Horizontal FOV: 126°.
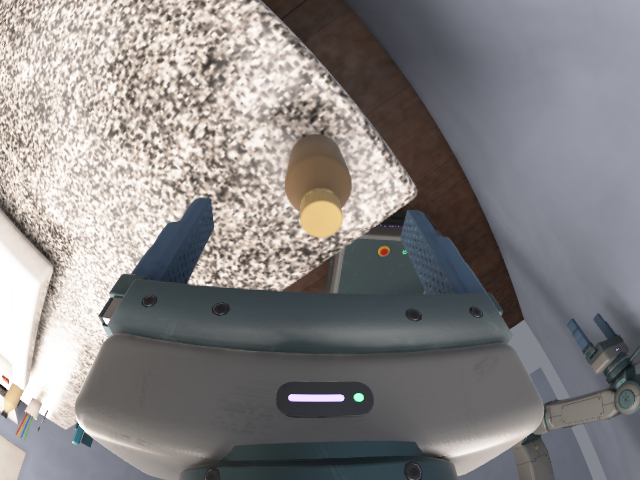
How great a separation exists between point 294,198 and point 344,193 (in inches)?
1.41

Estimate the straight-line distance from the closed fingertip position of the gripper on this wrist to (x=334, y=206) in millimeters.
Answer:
17

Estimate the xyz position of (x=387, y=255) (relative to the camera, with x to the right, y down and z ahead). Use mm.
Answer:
(272, 62, 1149)

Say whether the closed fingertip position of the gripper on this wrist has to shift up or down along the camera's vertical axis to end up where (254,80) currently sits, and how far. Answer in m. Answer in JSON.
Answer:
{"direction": "up", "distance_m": 0.136}

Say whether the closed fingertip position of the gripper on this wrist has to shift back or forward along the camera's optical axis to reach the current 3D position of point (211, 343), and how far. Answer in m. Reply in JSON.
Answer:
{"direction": "back", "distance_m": 0.102}

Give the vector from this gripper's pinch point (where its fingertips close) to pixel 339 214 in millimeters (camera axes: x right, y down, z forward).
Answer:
(18, -3, 9)

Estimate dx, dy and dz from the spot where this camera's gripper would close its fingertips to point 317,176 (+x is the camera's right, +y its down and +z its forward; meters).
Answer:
(0.004, -0.031, 0.030)

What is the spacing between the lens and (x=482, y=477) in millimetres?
2056

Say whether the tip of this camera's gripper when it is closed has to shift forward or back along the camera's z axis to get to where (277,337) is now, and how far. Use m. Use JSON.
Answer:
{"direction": "back", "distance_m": 0.099}

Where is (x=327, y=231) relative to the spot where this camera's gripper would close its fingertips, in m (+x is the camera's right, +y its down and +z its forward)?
(0.011, 0.007, 0.015)

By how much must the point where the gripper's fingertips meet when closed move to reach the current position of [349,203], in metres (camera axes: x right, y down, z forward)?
(0.038, -0.027, 0.149)

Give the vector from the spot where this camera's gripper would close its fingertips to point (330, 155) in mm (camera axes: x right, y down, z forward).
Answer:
(14, -50, 45)

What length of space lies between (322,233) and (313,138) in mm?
113

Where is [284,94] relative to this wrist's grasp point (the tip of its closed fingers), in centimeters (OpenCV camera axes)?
(-2.7, -12.4, 8.4)

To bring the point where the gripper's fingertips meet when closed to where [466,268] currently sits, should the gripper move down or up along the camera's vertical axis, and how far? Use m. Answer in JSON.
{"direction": "down", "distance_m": 0.025}

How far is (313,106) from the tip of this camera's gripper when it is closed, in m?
0.146

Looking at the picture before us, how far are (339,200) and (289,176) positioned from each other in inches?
1.64

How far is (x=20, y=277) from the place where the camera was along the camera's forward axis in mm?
273

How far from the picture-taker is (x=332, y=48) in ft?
3.091

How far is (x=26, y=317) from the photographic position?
0.323 metres
